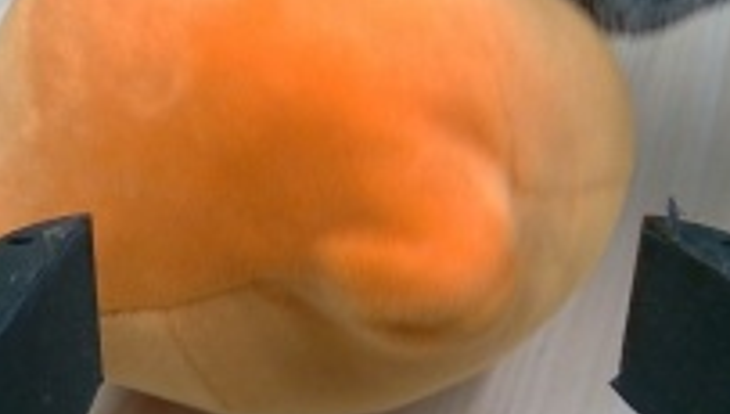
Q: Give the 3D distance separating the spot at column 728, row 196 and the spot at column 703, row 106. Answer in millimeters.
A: About 42 millimeters, straight-line.
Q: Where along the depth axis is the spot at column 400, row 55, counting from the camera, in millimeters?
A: 120 millimeters from the camera.
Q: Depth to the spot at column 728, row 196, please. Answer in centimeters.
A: It's about 24.4 centimeters away.
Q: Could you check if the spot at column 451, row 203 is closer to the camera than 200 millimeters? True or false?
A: True.
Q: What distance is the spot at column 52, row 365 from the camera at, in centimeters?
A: 8.4 centimeters or so.
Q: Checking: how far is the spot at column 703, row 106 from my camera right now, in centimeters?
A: 27.3 centimeters, roughly.
